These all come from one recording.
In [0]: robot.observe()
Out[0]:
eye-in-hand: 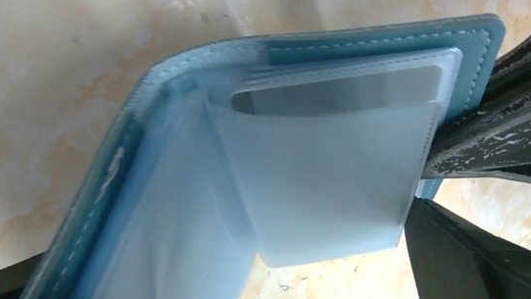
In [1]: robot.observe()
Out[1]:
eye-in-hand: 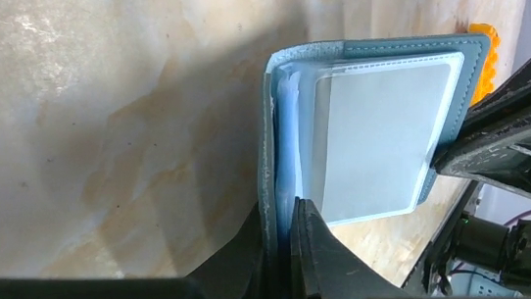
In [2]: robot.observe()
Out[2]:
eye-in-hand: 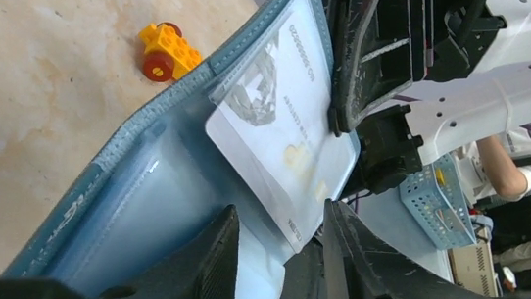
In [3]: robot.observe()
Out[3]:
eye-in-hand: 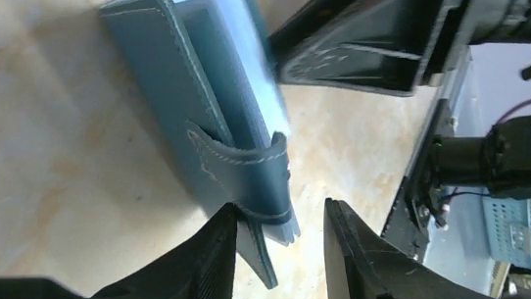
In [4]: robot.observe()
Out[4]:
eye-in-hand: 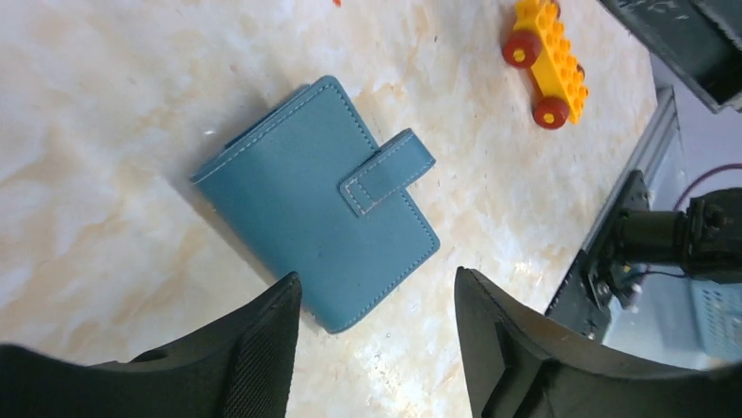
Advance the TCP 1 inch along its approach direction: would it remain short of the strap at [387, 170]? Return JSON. {"value": true}
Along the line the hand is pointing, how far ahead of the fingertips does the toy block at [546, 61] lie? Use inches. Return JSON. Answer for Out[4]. {"value_in": 8.9}
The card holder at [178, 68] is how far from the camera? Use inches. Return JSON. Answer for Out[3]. {"value_in": 6.0}
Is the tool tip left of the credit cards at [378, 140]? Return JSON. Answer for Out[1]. {"value": true}
